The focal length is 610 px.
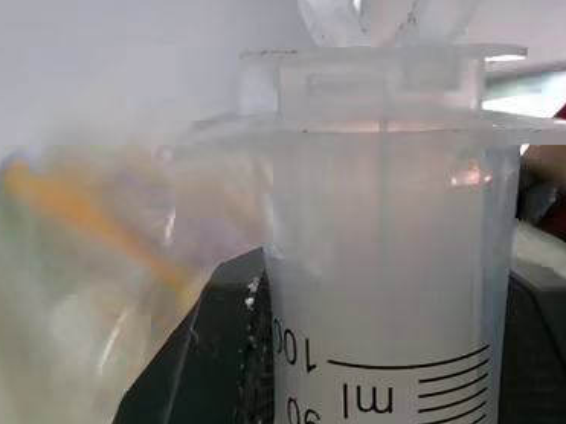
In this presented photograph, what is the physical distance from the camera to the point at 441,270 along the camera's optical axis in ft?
0.246

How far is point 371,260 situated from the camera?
76 mm

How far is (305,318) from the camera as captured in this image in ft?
0.266

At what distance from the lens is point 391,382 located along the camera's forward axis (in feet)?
0.254

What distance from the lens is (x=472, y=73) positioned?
0.077 meters

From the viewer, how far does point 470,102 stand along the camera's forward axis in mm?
77

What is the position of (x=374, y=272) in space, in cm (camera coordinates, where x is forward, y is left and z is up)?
(7.6, -1.2, -0.8)

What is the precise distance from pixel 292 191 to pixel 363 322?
0.019 m

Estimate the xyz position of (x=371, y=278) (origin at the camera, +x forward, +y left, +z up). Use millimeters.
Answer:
(76, -11, -8)

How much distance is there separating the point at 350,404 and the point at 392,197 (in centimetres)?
2.9

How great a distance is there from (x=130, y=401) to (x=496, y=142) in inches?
2.09

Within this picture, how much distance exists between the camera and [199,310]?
0.078 meters

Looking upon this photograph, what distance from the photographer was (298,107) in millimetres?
80

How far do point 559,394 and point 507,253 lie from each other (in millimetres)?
21

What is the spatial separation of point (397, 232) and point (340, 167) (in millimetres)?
11

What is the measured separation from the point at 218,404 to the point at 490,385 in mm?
40

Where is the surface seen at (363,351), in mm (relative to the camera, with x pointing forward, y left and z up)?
(78, -11, -18)

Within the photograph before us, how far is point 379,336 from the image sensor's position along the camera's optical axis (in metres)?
0.077
